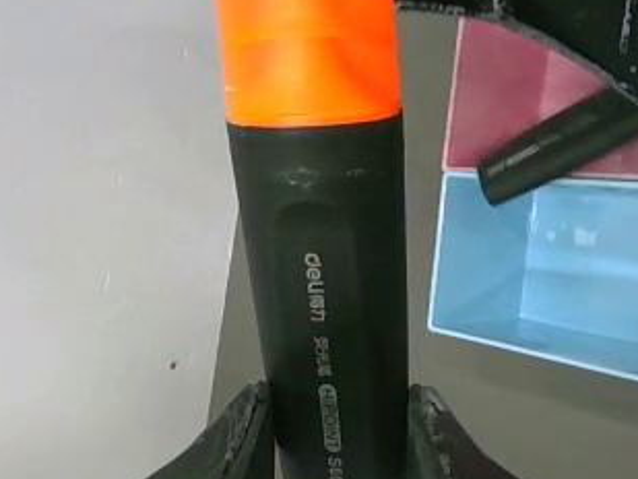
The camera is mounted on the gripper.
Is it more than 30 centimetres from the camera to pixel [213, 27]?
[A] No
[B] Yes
B

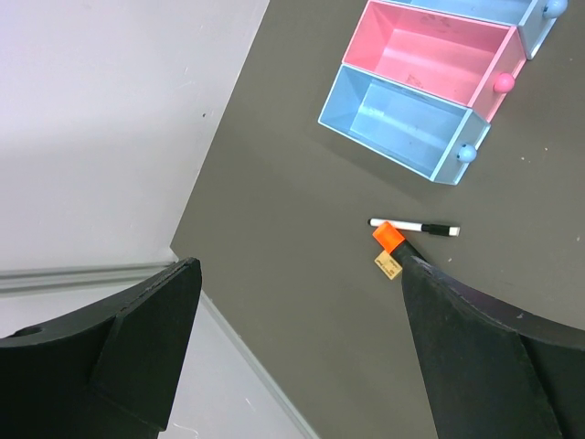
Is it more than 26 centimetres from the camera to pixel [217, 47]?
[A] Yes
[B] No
A

